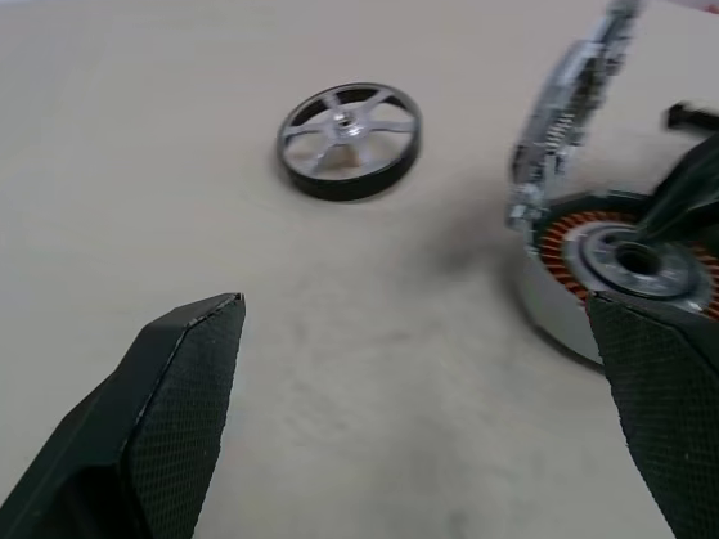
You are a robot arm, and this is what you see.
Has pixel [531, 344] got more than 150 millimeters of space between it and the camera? yes
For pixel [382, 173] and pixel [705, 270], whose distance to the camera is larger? pixel [382, 173]
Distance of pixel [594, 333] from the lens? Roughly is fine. 102 millimeters
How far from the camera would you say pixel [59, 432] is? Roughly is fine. 62 millimeters
